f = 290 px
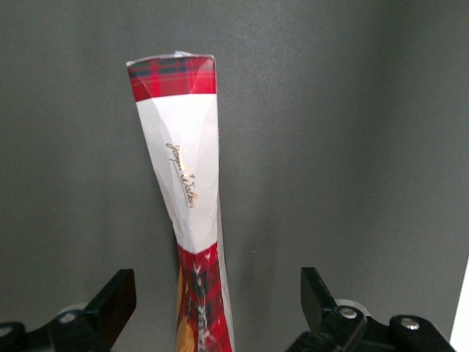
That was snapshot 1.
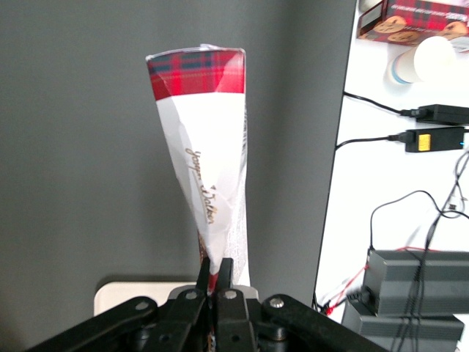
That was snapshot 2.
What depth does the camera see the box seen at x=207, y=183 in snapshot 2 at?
120 millimeters
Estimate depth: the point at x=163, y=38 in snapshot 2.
470 millimeters
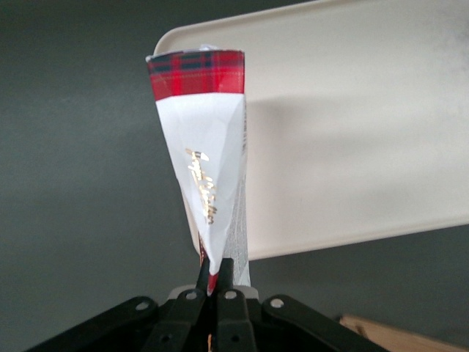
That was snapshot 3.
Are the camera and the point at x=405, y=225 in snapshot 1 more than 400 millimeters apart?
no
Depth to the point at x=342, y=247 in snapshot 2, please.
567 millimeters
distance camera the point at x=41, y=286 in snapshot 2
503 millimeters
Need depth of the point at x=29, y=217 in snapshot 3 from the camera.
344 millimeters
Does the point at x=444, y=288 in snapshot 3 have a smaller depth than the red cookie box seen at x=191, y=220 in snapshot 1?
no
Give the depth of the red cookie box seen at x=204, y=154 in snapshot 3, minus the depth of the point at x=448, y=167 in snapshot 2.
-450 millimeters
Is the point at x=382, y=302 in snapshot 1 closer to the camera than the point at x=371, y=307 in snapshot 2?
yes
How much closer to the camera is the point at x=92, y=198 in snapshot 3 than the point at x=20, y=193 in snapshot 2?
134 millimeters
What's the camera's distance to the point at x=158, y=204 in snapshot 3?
340 millimeters
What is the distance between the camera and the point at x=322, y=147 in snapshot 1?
244 millimeters
